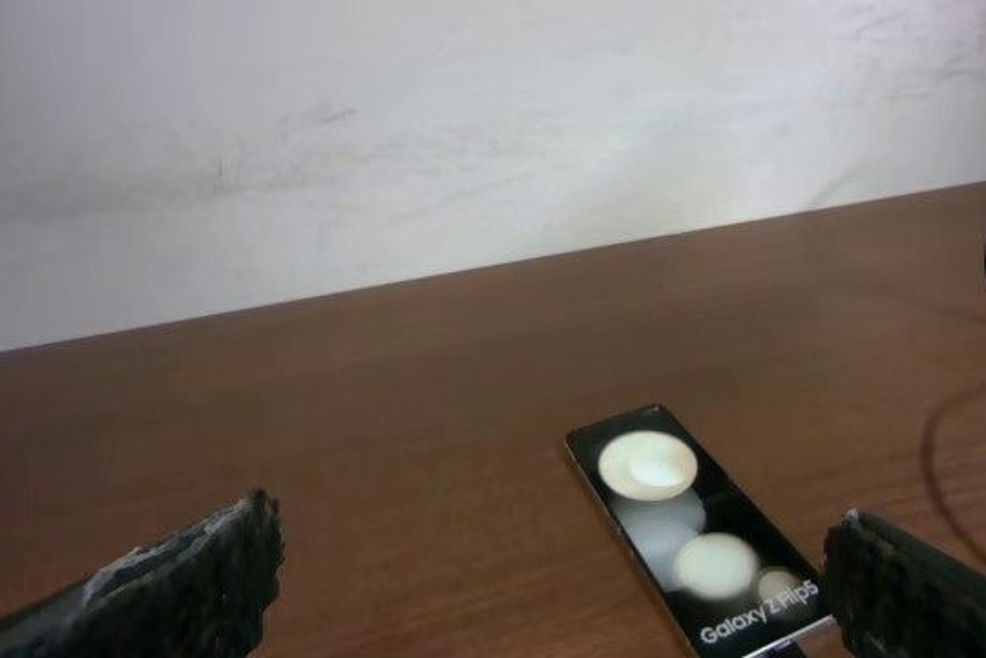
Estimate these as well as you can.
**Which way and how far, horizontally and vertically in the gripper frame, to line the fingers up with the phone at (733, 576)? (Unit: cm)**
8 centimeters right; 15 centimeters down

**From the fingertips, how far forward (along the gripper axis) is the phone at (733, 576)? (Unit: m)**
around 0.13 meters

